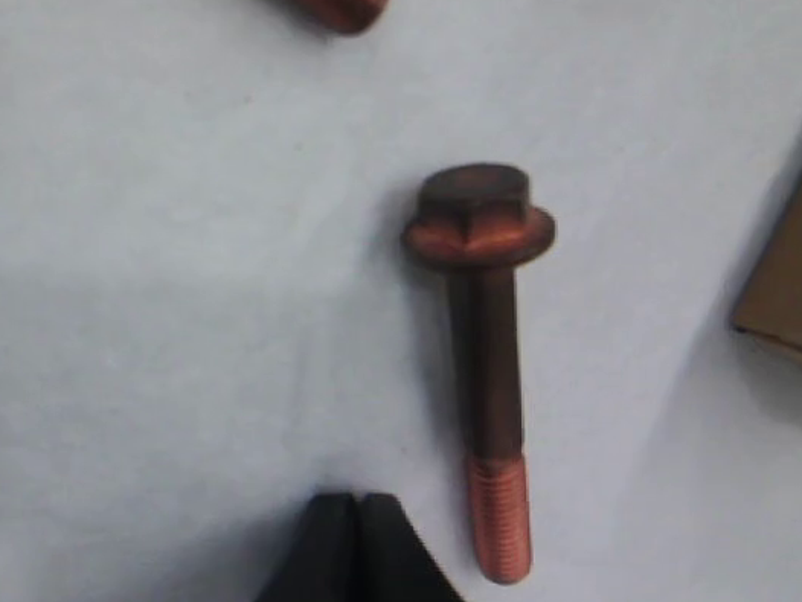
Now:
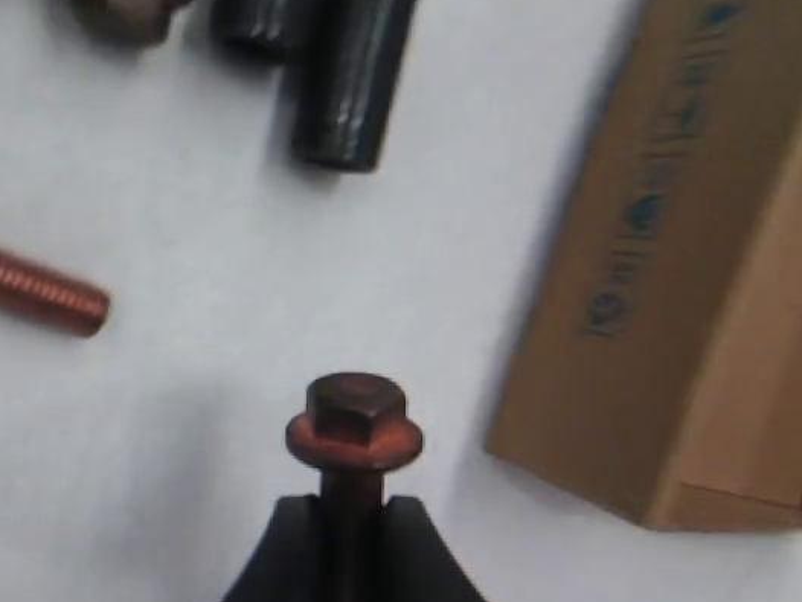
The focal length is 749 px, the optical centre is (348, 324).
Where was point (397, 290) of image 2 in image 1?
[775, 71]
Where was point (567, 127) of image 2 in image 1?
out of view
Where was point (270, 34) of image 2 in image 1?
out of view
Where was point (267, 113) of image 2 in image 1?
out of view
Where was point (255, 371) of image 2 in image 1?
[576, 140]
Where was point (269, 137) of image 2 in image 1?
out of view
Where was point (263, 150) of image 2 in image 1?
out of view
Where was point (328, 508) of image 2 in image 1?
on the gripper
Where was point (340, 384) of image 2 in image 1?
on the gripper
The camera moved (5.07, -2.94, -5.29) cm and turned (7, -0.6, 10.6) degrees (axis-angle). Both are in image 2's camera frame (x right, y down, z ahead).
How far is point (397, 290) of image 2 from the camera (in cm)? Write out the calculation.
In image 1: (775, 71)
Lens distortion: small
Corrected for the turn = (775, 71) rotated by (-7, 0.6, -10.6) degrees = (725, 96)
Parallax in x = 725 - 397 = 328 px
Pixels from centre = 725 - 348 = 377 px
Depth = (focal length * move right - pixels from centre * move ahead) / parallax = (749 * 5.07 - 377 * (-5.29)) / 328 = (3797.43 - (-1994.33)) / 328 = 5791.76 / 328 = 17.7 cm
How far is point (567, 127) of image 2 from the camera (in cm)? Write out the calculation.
In image 1: out of view, so can't triangulate
Depth ≈ 19.1 cm
